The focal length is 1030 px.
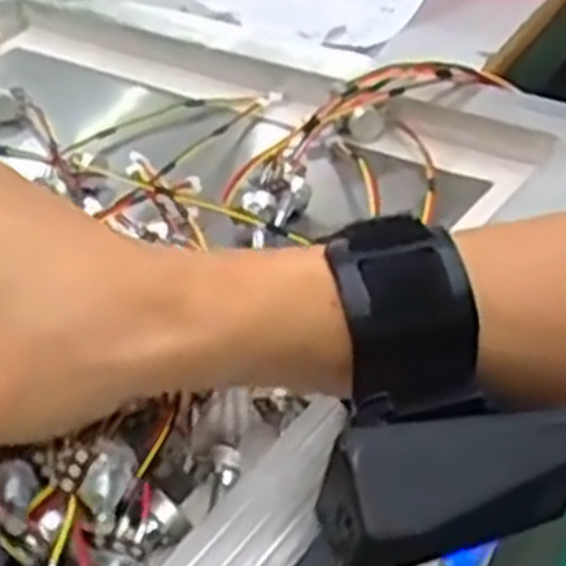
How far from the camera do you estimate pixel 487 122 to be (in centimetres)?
46.6

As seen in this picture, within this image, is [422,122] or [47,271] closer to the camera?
[47,271]

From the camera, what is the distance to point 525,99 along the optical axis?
0.472 metres

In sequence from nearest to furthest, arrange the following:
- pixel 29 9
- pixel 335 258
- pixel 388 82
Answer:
pixel 335 258 → pixel 388 82 → pixel 29 9

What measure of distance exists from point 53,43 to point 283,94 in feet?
0.538

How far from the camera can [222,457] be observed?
317mm

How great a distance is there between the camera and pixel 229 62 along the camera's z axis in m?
0.548

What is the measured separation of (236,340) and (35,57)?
0.390m

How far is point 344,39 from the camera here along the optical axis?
567mm

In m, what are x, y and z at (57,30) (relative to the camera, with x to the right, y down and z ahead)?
(-0.137, -0.153, 0.613)

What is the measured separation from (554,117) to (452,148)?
0.050 metres

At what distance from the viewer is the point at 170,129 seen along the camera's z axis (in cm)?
54.5

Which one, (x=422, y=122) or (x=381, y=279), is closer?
(x=381, y=279)

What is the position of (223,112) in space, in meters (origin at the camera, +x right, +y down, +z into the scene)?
(-0.031, -0.090, 0.538)

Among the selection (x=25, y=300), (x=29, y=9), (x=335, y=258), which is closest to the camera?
(x=25, y=300)

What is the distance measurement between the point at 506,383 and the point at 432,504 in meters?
0.049

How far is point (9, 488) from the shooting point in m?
0.283

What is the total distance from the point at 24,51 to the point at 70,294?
1.278 ft

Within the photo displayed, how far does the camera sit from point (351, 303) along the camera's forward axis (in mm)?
273

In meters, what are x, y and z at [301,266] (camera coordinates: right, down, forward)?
(0.005, -0.004, 0.275)

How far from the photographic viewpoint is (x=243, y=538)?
29.1cm

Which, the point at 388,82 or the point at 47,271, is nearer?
the point at 47,271
